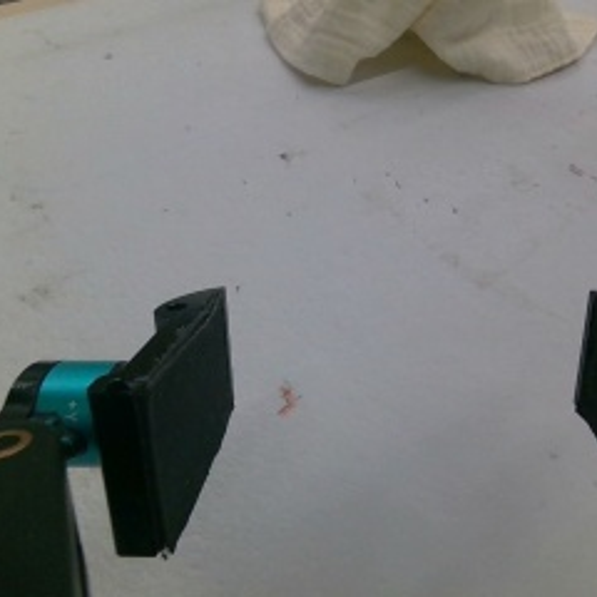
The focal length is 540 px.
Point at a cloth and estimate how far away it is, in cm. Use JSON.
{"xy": [436, 38], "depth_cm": 31.7}
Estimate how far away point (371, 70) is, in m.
0.34
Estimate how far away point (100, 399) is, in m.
0.07
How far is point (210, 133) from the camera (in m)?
0.28
